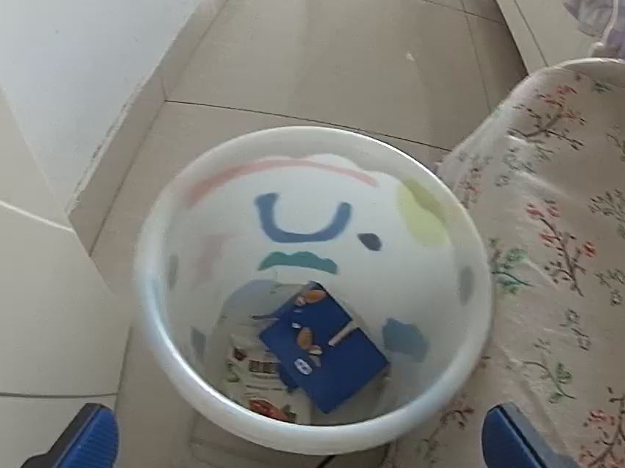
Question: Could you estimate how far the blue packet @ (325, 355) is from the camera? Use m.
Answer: Roughly 0.361 m from the viewpoint.

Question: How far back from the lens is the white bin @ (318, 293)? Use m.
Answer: It's 0.384 m away.

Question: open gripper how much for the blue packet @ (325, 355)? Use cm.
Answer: About 9.7 cm.

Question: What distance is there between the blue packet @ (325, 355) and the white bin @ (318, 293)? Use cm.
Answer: Best guess: 5.5 cm.

